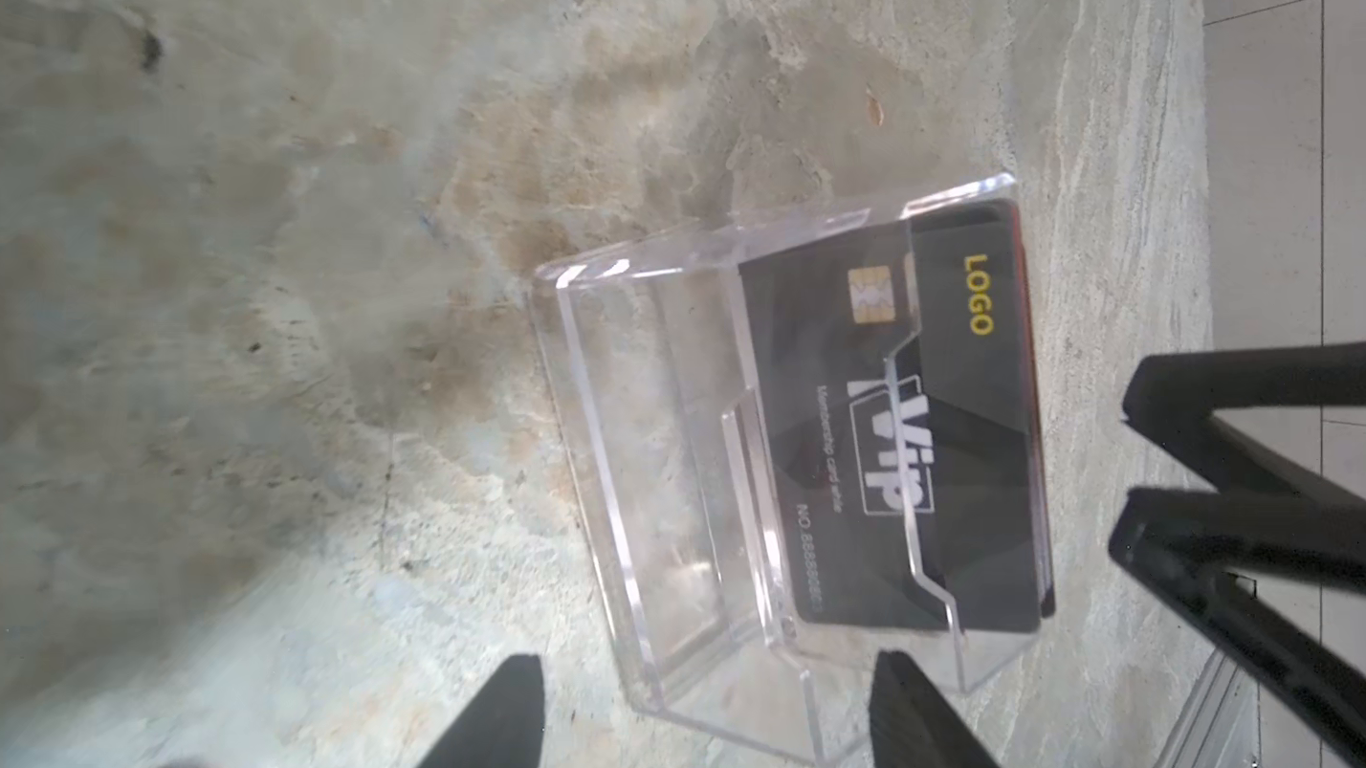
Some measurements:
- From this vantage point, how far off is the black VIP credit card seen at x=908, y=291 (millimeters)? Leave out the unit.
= 135
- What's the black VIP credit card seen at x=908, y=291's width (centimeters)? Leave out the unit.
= 5.8
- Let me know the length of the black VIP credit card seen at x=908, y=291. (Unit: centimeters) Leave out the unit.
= 8.9
